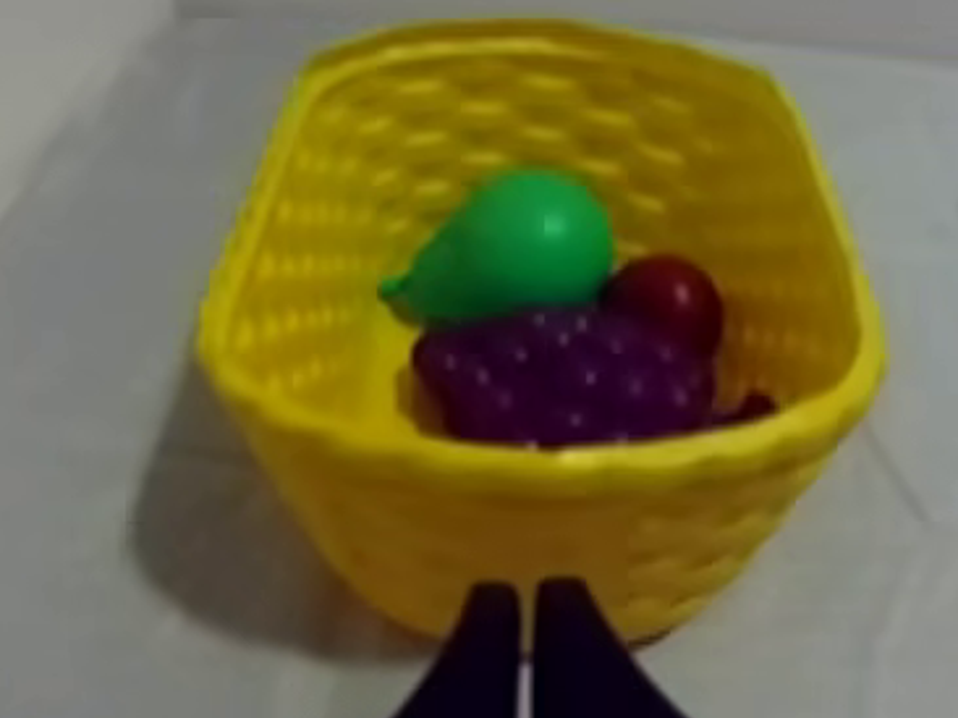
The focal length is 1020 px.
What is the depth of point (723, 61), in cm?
38.0
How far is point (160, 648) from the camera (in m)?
0.32
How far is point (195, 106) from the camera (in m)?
0.59
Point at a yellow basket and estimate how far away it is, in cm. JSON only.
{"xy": [443, 100], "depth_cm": 41.0}
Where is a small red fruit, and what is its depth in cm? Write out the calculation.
Location: (658, 289)
Edges: (619, 270), (721, 322)
Size in the image = sqrt((721 - 619)**2 + (322 - 270)**2) = 114 px
Real size ~ 4.4 cm
Depth = focal length * real size / size in the image = 1020 * 4.4 / 114 = 39.4 cm
